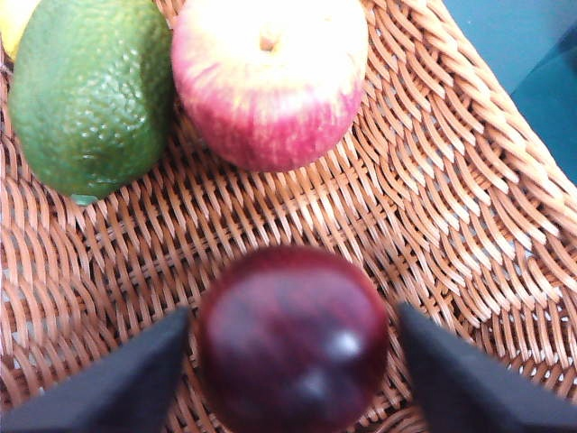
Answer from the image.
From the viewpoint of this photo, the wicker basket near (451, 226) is 16 centimetres away.
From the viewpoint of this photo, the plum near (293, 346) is 11 centimetres away.
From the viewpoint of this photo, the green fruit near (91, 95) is 14 centimetres away.
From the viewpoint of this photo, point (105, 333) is 16 centimetres away.
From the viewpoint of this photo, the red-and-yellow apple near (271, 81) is 13 centimetres away.
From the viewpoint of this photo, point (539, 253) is 14 centimetres away.
